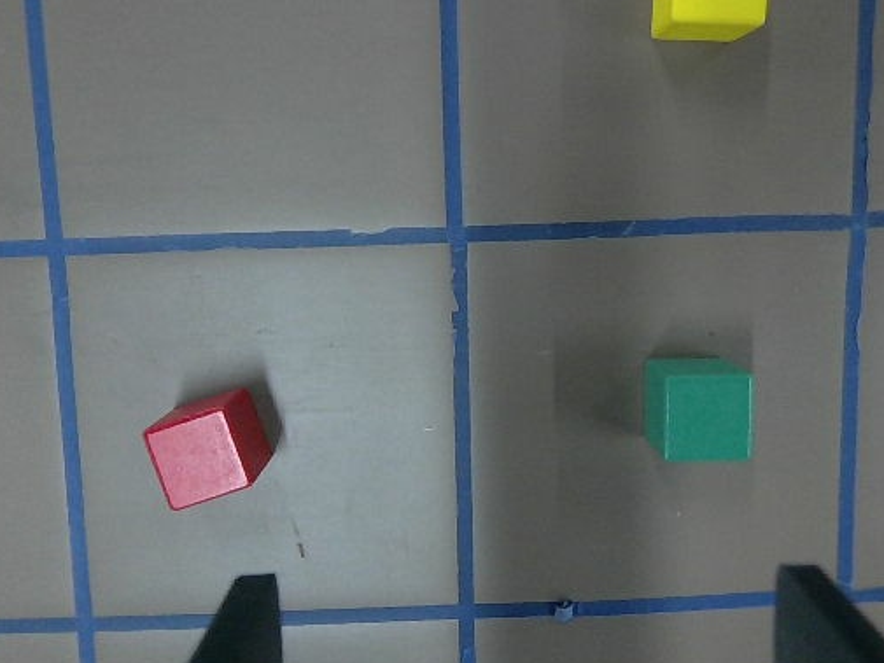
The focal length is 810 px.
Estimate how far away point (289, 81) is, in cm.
47.4
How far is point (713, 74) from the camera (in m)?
0.478
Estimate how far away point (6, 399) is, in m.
0.494
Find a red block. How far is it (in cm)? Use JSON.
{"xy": [210, 450], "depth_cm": 44.3}
